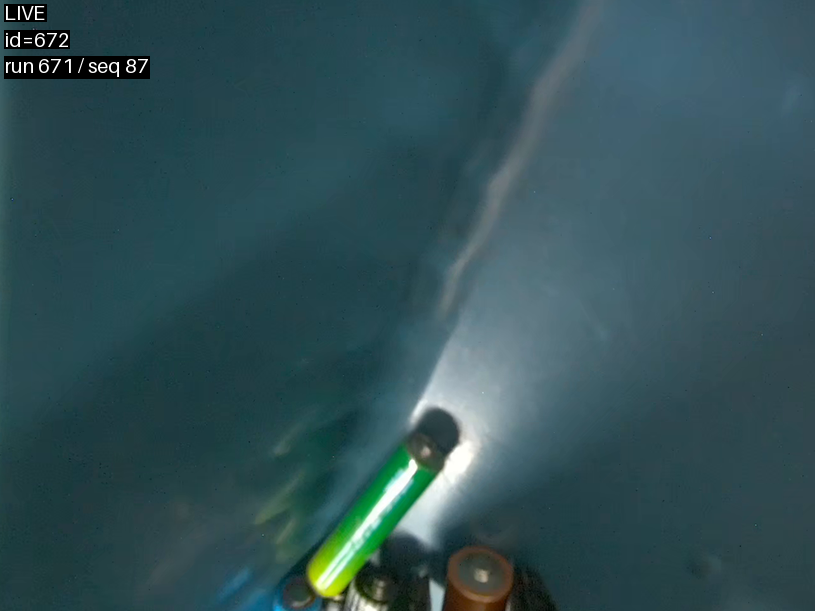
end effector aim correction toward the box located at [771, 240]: 5 centimetres to the right, 7 centimetres up
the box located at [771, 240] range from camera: 7 centimetres
